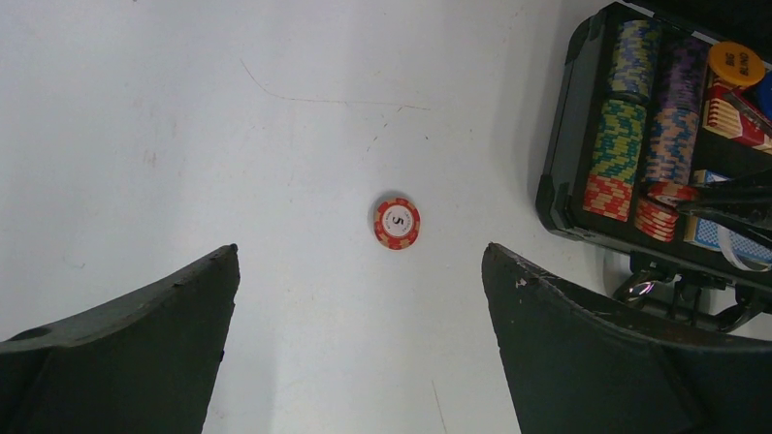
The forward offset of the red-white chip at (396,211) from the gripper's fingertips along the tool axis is 14.2 cm.
